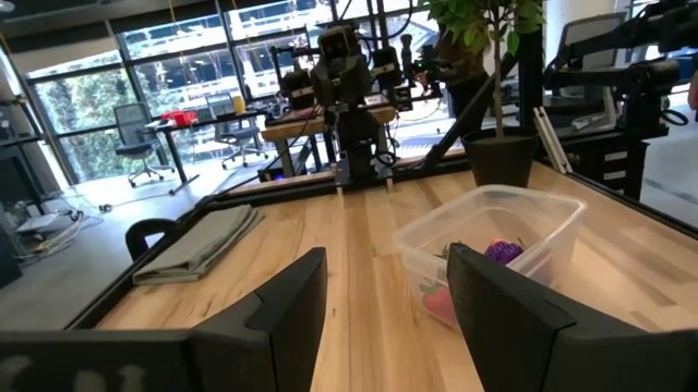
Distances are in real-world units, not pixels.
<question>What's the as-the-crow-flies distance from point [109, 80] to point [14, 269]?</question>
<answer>8 feet</answer>
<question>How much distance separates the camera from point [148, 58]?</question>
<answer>14 feet</answer>
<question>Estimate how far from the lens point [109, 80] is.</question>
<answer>14 feet</answer>
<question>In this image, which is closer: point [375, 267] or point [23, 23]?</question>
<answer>point [375, 267]</answer>
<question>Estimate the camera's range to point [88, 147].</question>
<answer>15 feet</answer>
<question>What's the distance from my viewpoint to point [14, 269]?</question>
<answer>9 feet</answer>
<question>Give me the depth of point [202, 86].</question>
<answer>14 feet</answer>
